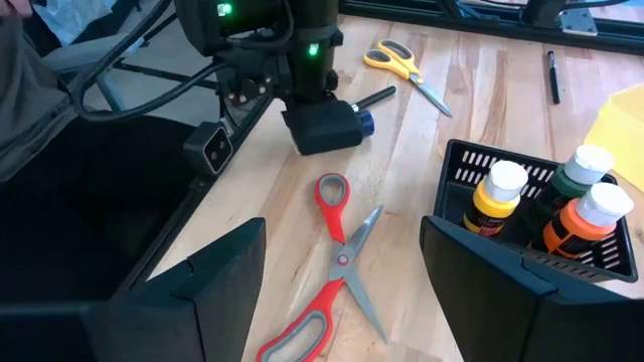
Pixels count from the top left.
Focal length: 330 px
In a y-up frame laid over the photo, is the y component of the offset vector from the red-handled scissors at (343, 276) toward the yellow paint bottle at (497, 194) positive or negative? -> positive
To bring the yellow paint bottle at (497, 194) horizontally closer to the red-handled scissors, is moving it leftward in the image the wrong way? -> no
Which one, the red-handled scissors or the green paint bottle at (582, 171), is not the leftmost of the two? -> the green paint bottle
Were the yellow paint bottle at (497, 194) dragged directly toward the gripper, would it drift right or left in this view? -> left
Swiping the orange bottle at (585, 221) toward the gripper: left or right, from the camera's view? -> left
